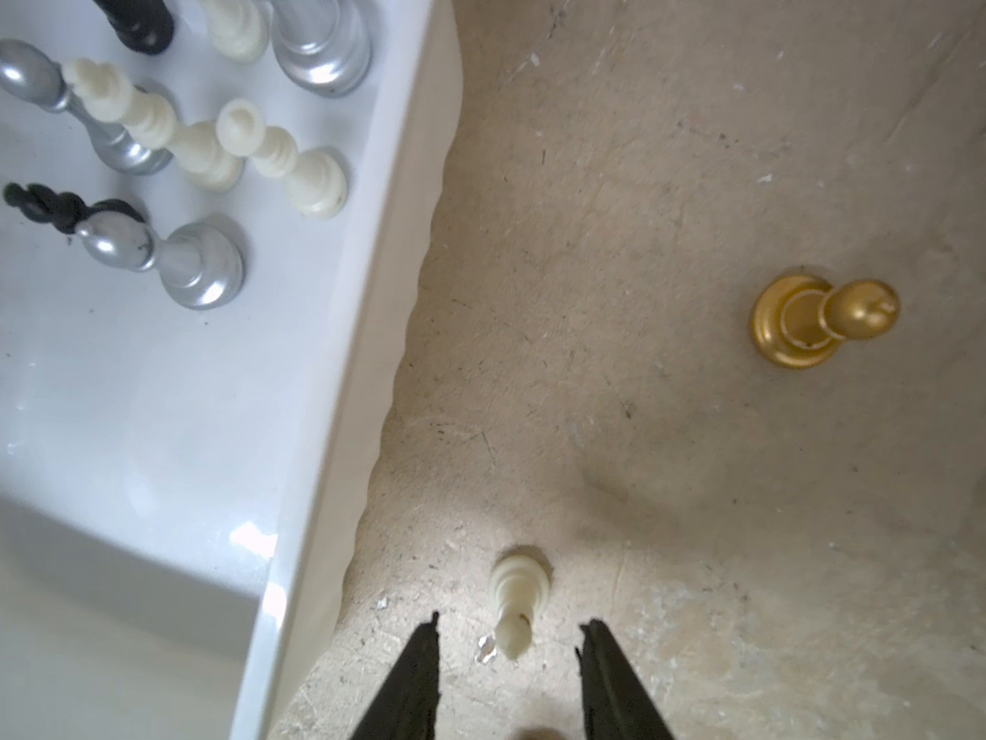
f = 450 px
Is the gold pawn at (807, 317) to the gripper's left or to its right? right
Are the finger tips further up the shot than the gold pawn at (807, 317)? no
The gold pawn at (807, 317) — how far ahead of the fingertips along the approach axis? 5.5 centimeters
